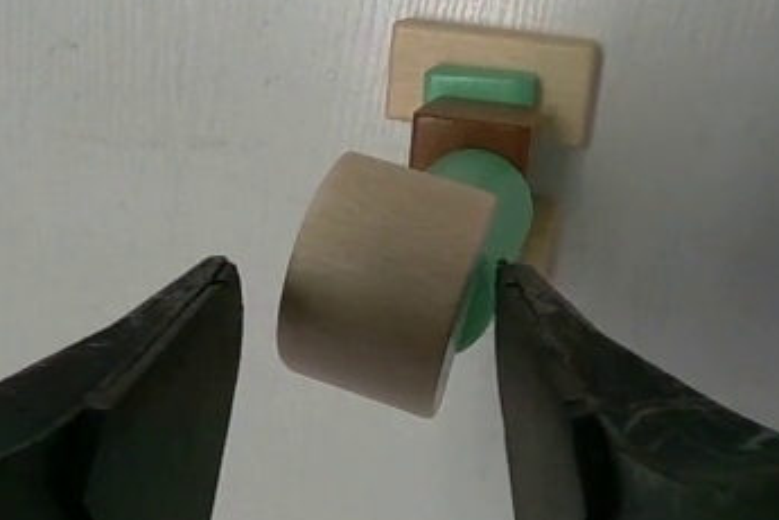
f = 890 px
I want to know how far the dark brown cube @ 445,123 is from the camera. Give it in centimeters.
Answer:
Approximately 22.3 centimeters
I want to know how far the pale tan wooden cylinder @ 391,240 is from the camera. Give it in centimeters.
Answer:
Approximately 14.0 centimeters
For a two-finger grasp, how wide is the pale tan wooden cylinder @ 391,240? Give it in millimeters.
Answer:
Approximately 28 millimeters
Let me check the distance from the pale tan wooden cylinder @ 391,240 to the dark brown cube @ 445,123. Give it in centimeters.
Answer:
Approximately 8.7 centimeters
